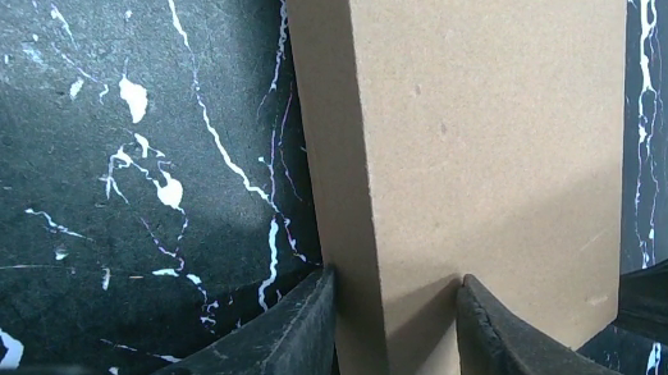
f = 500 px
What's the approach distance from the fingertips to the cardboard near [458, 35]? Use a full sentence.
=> Projected onto the approach axis, the distance from the fingertips to the cardboard near [458, 35] comes to 3.9 cm.
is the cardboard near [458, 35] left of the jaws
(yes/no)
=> No
